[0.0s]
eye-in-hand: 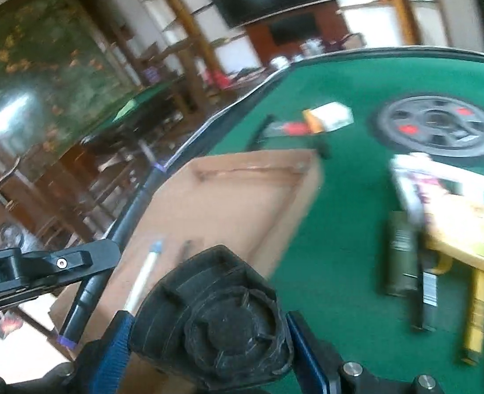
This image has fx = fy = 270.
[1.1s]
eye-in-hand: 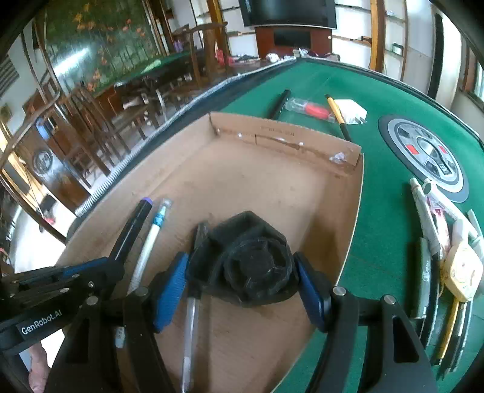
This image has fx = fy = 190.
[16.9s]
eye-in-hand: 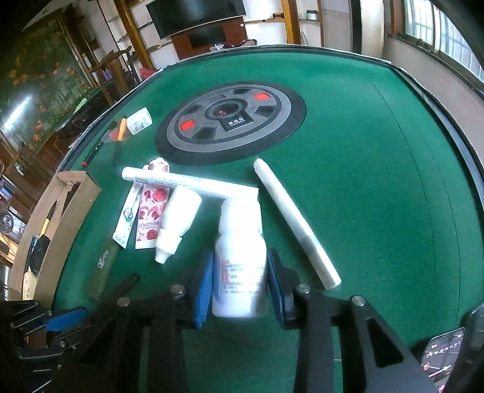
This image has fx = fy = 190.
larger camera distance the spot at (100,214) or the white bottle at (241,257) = spot at (100,214)
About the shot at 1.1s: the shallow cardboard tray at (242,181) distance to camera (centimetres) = 19
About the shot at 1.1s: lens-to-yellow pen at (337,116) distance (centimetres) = 22
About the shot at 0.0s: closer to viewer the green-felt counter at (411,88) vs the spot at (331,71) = green-felt counter at (411,88)
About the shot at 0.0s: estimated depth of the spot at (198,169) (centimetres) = 38
